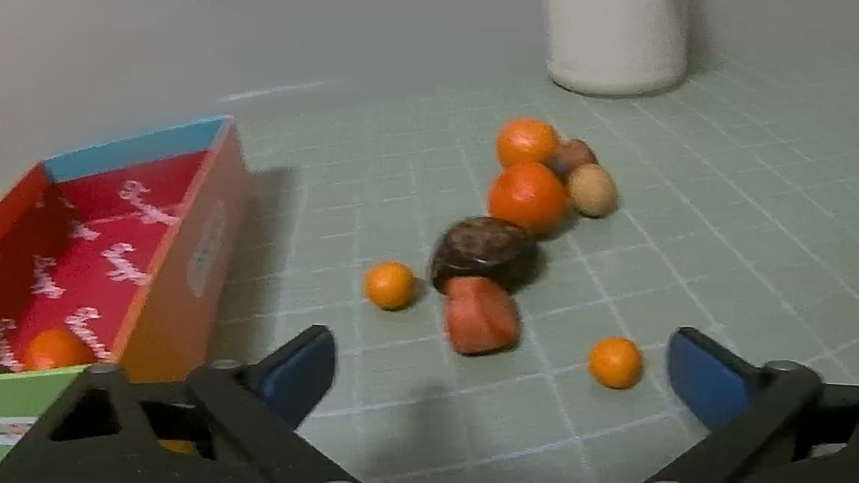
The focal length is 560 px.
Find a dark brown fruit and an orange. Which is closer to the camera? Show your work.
Dark brown fruit: pixel (496, 250), depth ≈ 23.8 cm
Orange: pixel (525, 196), depth ≈ 26.7 cm
Comparison: 23.8 < 26.7
Closer: dark brown fruit
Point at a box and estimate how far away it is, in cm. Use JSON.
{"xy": [109, 243], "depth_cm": 30.1}
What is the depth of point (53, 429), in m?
0.062
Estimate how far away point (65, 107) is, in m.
0.470
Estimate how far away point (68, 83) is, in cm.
46.0
